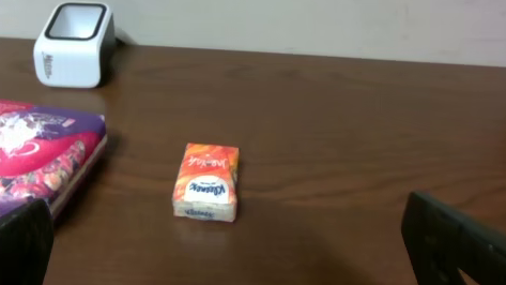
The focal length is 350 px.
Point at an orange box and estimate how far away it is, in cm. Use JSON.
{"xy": [204, 195], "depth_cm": 28.6}
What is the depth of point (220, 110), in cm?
44.8
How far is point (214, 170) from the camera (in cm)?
30.4
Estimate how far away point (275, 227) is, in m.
0.295
